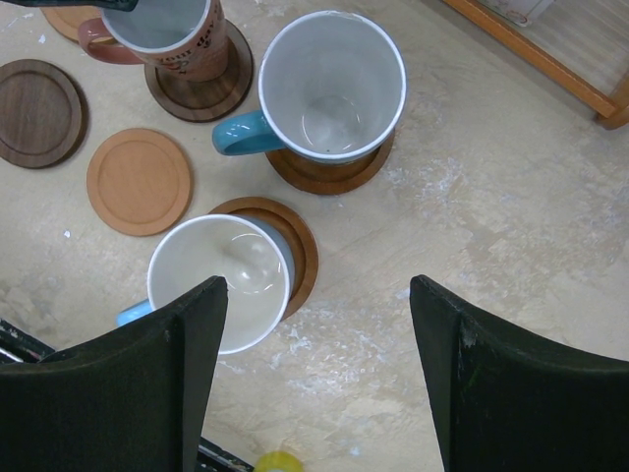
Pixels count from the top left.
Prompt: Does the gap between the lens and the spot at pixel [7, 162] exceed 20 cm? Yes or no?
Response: yes

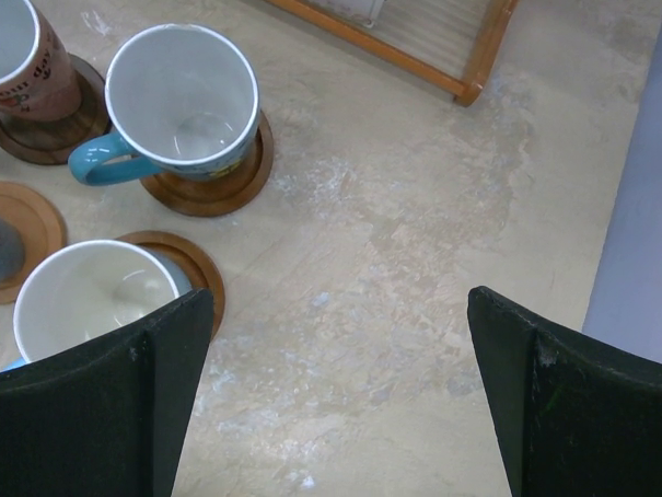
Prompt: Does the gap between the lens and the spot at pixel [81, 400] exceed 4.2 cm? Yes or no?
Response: yes

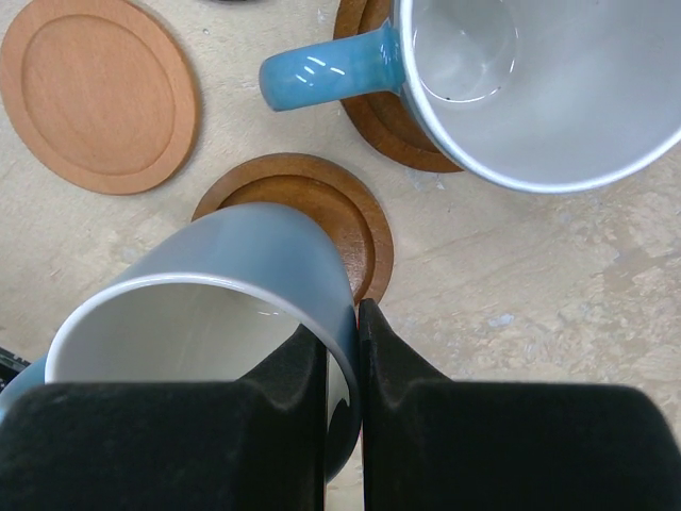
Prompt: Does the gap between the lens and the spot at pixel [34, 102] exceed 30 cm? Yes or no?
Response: no

